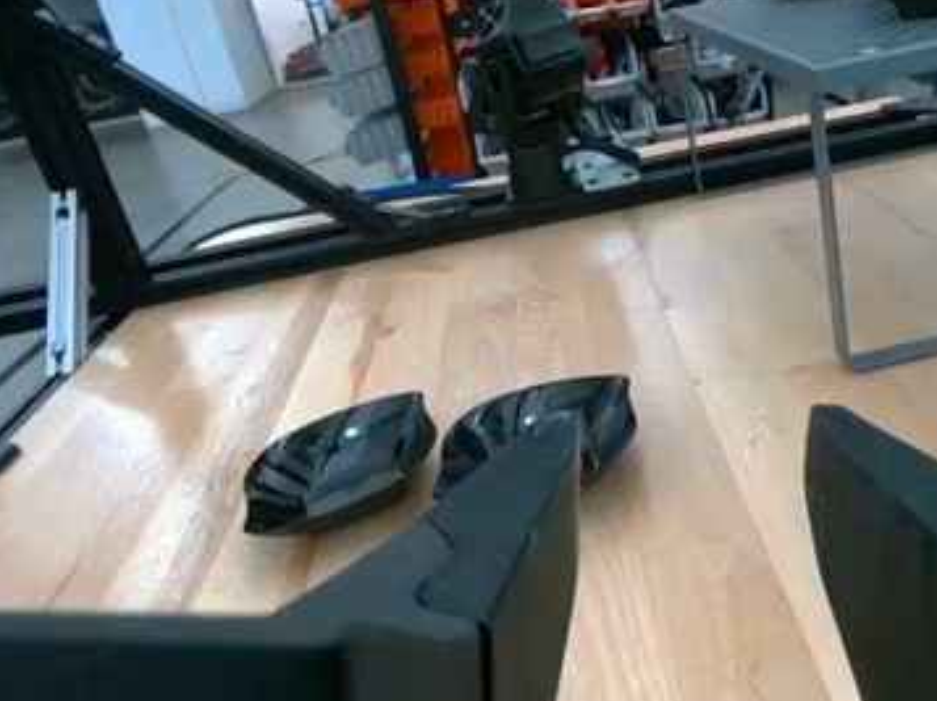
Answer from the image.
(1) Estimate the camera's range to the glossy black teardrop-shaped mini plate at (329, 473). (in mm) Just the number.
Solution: 378
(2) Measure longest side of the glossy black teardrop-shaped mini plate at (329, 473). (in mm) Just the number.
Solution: 89
